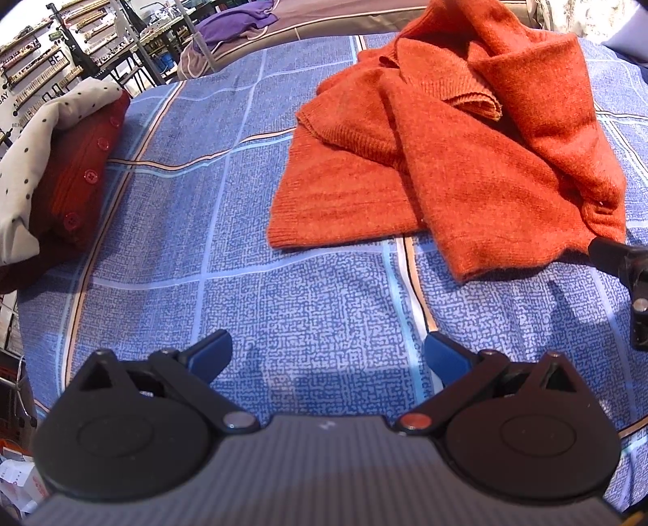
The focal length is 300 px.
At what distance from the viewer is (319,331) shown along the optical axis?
0.203m

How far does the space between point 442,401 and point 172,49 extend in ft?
11.535

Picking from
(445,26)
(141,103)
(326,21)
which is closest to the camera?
(445,26)

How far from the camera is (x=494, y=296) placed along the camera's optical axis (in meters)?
0.188

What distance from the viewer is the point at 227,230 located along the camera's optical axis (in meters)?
0.258

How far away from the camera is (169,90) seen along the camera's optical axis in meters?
0.373

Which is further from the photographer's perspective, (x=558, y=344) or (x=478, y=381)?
(x=558, y=344)

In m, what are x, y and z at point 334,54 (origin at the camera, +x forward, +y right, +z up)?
(0.360, 0.009, 0.310)

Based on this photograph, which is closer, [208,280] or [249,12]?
[208,280]

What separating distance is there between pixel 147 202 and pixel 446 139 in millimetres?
301

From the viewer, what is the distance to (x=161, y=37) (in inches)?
75.19

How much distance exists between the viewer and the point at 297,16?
62.7 cm

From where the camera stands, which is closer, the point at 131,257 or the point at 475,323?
the point at 475,323

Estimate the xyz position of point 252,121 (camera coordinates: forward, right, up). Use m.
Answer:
(0.323, -0.090, 0.175)

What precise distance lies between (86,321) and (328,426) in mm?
286

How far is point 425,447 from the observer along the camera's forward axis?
0.173ft

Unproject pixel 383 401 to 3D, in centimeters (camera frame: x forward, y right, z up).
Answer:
(17.2, 3.4, -8.2)

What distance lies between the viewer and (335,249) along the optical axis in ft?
0.739

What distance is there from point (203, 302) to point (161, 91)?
38.3 centimetres

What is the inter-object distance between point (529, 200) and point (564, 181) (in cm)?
6.3

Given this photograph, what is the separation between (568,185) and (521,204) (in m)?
0.077

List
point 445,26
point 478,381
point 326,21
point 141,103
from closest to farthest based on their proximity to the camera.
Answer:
1. point 478,381
2. point 445,26
3. point 141,103
4. point 326,21

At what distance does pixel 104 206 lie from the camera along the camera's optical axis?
0.270 meters
